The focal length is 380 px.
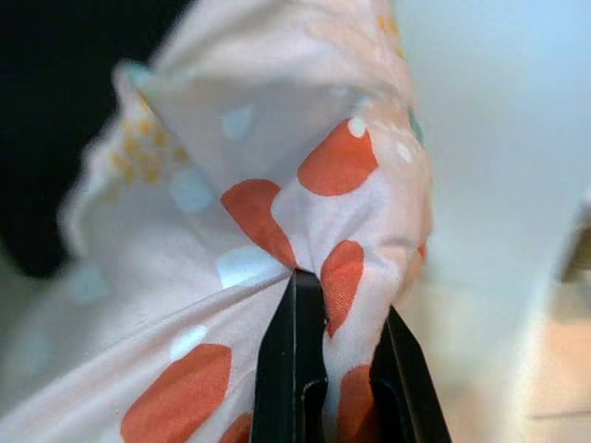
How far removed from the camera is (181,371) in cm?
10.0

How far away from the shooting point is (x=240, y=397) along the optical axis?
0.091 m

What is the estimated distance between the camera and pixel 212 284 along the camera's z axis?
0.417 ft

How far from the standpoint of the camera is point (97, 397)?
104 mm

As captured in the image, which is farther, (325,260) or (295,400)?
(325,260)

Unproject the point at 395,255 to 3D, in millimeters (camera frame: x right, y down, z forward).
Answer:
(23, 8, 83)

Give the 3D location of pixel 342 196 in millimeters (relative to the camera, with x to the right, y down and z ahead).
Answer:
(11, -5, 89)

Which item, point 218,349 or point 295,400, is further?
point 218,349

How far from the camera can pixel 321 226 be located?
0.292 feet

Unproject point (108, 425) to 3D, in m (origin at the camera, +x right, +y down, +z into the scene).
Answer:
(-0.049, 0.054, 0.098)

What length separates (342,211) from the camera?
0.290 ft

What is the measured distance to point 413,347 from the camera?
0.076m

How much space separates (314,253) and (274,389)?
0.105 ft

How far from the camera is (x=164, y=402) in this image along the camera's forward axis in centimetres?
9.5

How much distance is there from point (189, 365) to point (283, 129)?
7.2cm

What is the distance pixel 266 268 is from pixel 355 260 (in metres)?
0.034

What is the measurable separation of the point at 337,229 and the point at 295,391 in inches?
1.47

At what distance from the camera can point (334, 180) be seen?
89 mm

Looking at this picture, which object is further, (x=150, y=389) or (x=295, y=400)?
(x=150, y=389)

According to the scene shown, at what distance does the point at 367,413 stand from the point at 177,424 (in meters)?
0.058

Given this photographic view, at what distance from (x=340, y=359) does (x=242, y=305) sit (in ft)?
0.132
